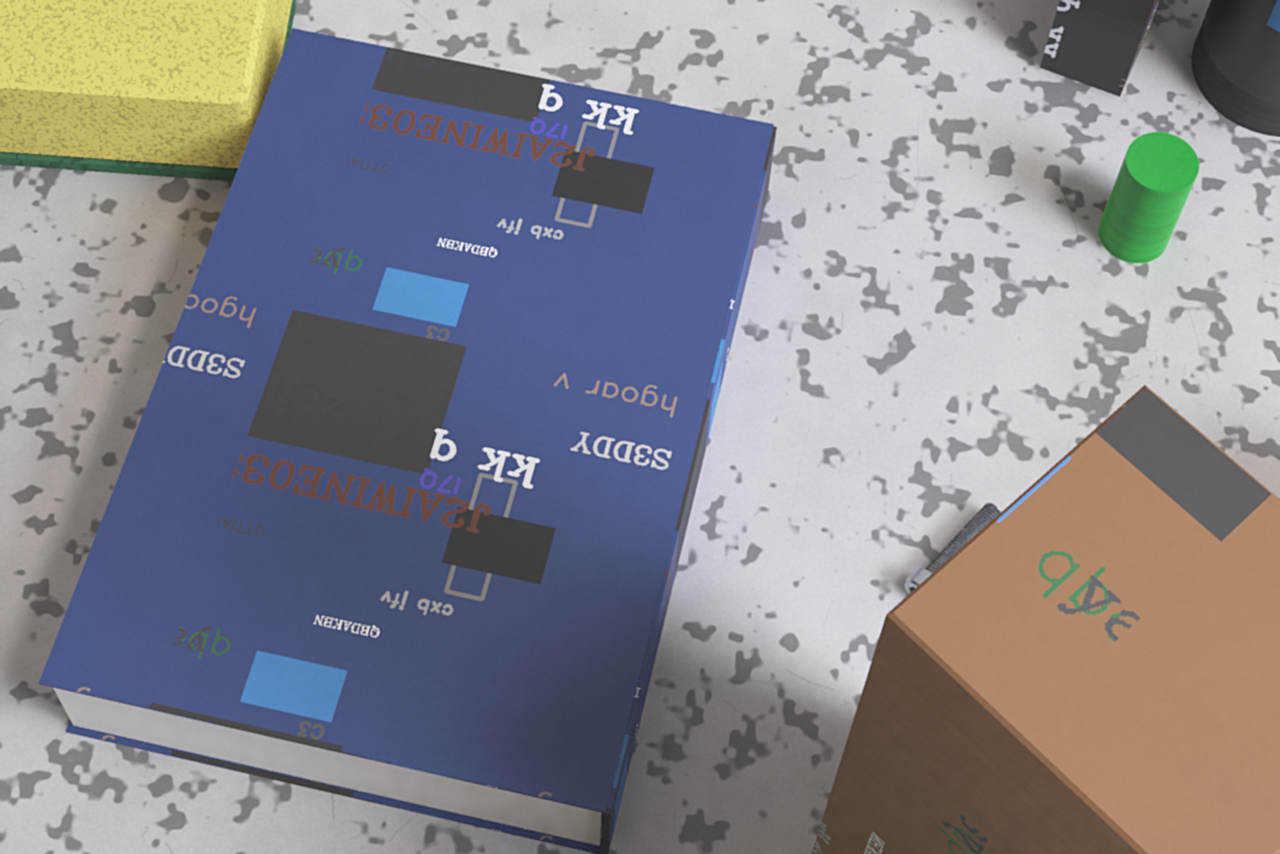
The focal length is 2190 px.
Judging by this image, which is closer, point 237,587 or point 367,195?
point 237,587

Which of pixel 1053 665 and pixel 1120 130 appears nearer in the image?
pixel 1053 665

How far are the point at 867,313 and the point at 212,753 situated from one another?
0.222 m

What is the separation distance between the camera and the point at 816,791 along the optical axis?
22.08 inches

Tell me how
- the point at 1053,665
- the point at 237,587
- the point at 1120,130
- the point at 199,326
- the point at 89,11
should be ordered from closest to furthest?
the point at 1053,665
the point at 237,587
the point at 199,326
the point at 89,11
the point at 1120,130

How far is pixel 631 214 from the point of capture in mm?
605

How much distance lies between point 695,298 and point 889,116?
0.112 metres

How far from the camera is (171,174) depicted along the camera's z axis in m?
0.644

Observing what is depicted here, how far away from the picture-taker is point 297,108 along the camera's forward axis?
61.9 cm

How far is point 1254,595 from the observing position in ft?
1.225

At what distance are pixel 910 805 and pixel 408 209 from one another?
10.05 inches

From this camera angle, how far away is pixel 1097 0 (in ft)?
2.101

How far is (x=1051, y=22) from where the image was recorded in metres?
0.685

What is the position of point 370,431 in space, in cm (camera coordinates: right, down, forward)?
(-7.0, 0.1, 57.0)

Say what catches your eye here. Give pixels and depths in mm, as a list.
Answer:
- book (425, 443): 568 mm

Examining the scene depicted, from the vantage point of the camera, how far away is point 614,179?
2.002ft

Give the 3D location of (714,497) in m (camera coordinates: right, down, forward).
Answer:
(0.020, 0.019, 0.601)

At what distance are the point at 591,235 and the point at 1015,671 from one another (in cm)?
26.5
